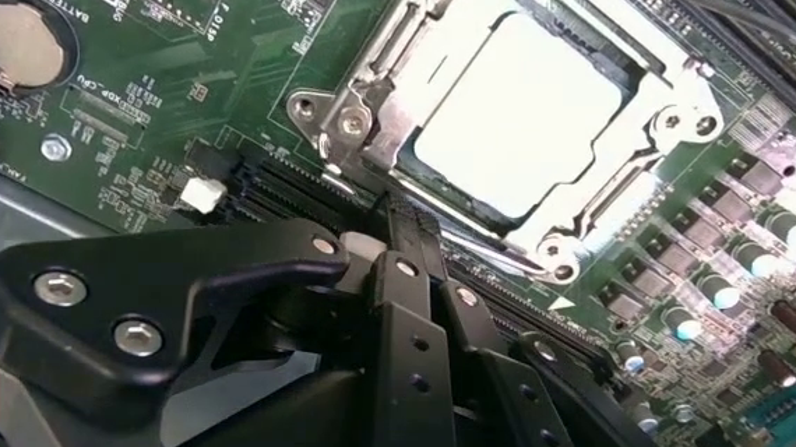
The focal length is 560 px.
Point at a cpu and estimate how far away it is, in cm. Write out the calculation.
Pixel: (517, 116)
Edges: (470, 195), (575, 50)
Size in pixels = √((575 - 470)² + (195 - 50)²) = 179 px
Physical size ≈ 4.4 cm
Distance = focal length × physical size / size in pixels = 560 × 4.4 / 179 = 13.8 cm
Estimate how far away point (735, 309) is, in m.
0.18
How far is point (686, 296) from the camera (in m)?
0.18
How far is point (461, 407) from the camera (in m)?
0.10
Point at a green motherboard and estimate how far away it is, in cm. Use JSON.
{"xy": [235, 41], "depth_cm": 14.0}
